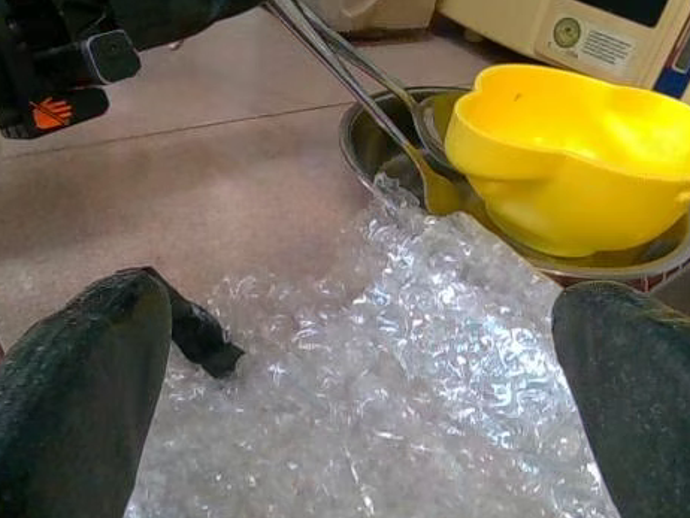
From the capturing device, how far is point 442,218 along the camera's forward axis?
18.8 cm

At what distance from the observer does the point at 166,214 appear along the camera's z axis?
0.834 ft

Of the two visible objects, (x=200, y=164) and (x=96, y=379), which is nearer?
(x=96, y=379)

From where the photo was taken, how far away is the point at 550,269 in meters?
0.23

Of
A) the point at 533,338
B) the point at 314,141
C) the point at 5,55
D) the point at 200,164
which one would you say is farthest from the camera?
the point at 314,141

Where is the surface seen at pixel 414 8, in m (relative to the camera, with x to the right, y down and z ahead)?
(0.052, -0.189, 0.457)

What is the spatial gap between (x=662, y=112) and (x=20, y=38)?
274 mm

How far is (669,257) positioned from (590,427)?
0.18 meters

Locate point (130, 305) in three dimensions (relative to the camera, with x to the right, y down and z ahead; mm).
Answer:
(-31, 7, 86)

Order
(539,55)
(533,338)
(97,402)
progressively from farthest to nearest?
(539,55) → (533,338) → (97,402)

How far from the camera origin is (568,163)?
22.7 centimetres

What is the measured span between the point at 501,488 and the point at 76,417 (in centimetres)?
10.1

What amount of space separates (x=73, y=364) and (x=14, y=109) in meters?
0.16

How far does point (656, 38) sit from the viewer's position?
14.55 inches

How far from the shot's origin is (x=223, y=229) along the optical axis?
25.1 centimetres

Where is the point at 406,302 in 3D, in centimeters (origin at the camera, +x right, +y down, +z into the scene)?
(1.8, 1.2, 17.3)

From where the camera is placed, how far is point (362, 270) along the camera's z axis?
7.25 inches

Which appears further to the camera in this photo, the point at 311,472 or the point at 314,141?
the point at 314,141

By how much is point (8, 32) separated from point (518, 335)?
0.573 ft

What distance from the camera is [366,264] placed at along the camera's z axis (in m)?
0.18

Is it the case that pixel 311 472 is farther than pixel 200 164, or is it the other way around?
pixel 200 164

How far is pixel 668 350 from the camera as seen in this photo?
0.07 metres
